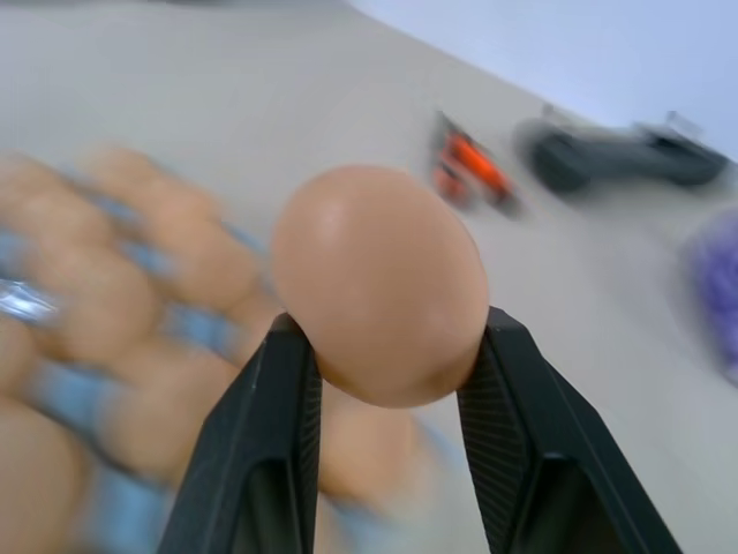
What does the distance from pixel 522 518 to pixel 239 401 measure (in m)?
0.044

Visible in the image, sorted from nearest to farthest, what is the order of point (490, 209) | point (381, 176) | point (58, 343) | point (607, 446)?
point (607, 446) → point (381, 176) → point (58, 343) → point (490, 209)

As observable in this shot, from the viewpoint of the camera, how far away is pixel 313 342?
0.076m

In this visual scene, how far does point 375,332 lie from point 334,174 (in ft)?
0.103

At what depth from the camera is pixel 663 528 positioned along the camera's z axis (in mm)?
54

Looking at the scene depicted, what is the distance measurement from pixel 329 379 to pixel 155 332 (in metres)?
0.126

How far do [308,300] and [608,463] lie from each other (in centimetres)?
4.9

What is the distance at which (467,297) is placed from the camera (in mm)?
76

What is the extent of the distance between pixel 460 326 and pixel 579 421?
2.2 cm

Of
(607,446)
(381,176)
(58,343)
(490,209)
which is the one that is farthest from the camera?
(490,209)

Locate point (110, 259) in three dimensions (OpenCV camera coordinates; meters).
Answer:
(-0.104, -0.007, 0.187)

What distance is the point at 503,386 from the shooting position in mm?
67

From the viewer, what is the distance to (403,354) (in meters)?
0.072

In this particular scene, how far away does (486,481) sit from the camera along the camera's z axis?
0.073m

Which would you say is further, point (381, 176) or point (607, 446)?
point (381, 176)

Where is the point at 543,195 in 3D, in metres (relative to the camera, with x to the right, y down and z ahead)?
(0.149, -0.066, 0.372)

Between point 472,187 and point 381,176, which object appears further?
point 472,187

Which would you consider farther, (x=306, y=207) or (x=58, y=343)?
(x=58, y=343)

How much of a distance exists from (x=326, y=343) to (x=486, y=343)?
0.026m

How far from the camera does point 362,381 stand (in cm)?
7.4

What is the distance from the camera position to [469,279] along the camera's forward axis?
0.255ft

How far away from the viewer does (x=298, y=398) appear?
0.211 feet

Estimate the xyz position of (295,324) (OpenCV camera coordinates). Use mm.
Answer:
(-11, 8, 78)
